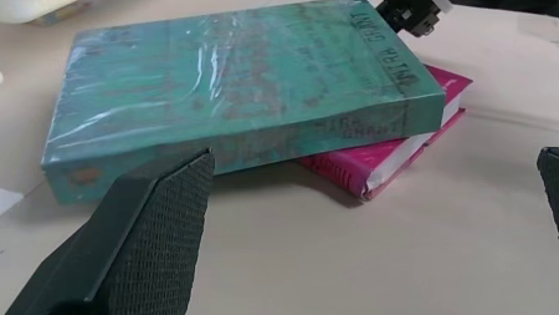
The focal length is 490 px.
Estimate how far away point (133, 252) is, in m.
0.07
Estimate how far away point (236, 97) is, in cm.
31.6
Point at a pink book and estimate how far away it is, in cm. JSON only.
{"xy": [360, 171], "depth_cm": 29.9}
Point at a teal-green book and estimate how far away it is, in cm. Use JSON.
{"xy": [263, 85], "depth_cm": 32.8}
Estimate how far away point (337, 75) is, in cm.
33.8
